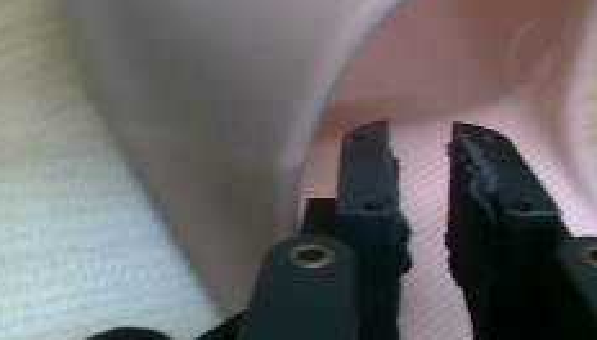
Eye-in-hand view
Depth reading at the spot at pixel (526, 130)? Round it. 17 centimetres
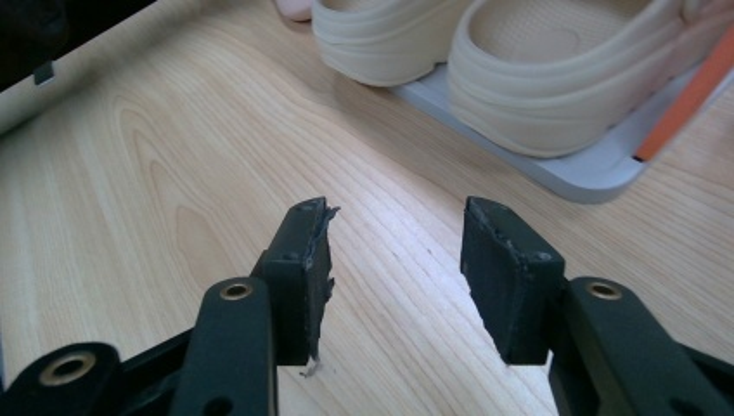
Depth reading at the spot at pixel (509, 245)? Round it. 8 centimetres
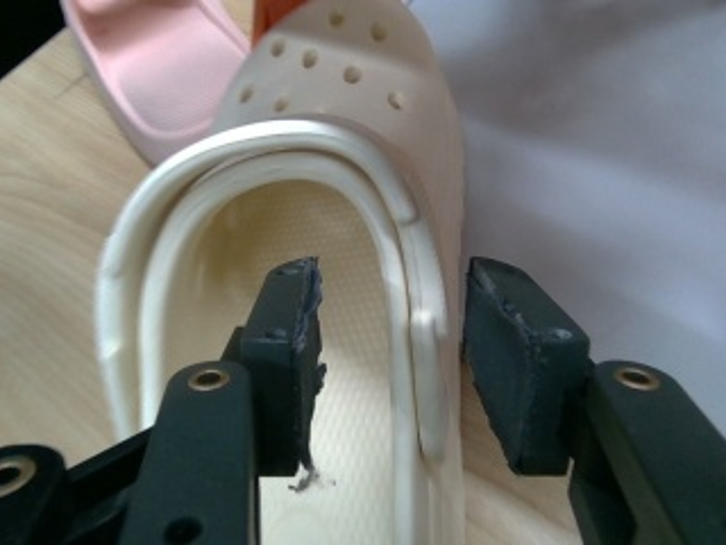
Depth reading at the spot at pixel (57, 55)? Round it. 37 centimetres
